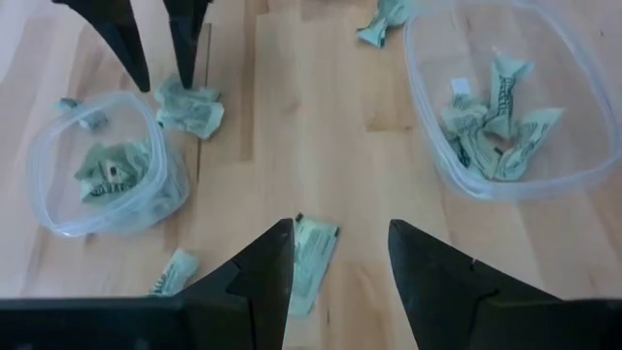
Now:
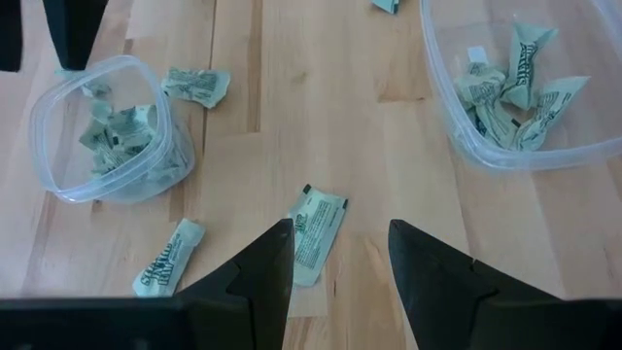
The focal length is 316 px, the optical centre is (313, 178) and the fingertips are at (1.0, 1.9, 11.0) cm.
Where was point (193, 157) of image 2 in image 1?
[188, 187]
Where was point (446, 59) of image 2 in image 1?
[430, 92]
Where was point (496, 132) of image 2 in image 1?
[480, 161]
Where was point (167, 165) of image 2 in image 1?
[162, 196]
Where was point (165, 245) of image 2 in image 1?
[159, 276]
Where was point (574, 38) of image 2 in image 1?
[550, 71]
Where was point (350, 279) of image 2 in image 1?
[343, 308]
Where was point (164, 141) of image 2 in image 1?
[160, 172]
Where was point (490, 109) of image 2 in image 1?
[473, 139]
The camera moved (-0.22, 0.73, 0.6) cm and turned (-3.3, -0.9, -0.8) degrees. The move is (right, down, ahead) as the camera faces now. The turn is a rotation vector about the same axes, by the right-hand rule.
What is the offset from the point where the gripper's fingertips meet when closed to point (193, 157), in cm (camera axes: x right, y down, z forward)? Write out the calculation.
Same point in image 1: (188, 187)
Lens distortion: small
With the camera's turn undone = (188, 187) rotated by (3.3, 0.9, 0.8) degrees = (194, 167)
Shift in y = 167 - 157 = 10 px
Pixels from centre = 167 - 178 = -11 px
Depth = (focal length * move down - pixels from centre * move ahead) / shift = (316 * 0.73 - (-11) * 0.6) / 10 = (230.68 - (-6.6)) / 10 = 237.28 / 10 = 23.7 cm
Right of the camera = (x - centre x) * depth / focal length = (193 - 313) * 23.7 / 316 = -9.0 cm
Down from the camera = (y - centre y) * depth / focal length = (157 - 178) * 23.7 / 316 = -1.6 cm
From the fingertips = (right, down, depth) - fingertips = (-9.0, -1.6, 23.7) - (1.0, 1.9, 11.0) = (-10.0, -3.5, 12.7) cm
Between the fingers? no
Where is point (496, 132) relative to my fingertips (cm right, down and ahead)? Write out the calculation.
Same point in image 1: (480, 161)
Lens distortion: small
With the camera's turn undone = (480, 161) rotated by (3.3, 0.9, 0.8) degrees = (488, 145)
Shift in y = 145 - 132 = 13 px
Pixels from centre = 145 - 178 = -33 px
Depth = (focal length * move down - pixels from centre * move ahead) / shift = (316 * 0.73 - (-33) * 0.6) / 13 = (230.68 - (-19.8)) / 13 = 250.48 / 13 = 19.3 cm
Right of the camera = (x - centre x) * depth / focal length = (496 - 313) * 19.3 / 316 = 11.2 cm
Down from the camera = (y - centre y) * depth / focal length = (132 - 178) * 19.3 / 316 = -2.8 cm
From the fingertips = (right, down, depth) - fingertips = (11.2, -2.8, 19.3) - (1.0, 1.9, 11.0) = (10.2, -4.7, 8.3) cm
Between the fingers? no
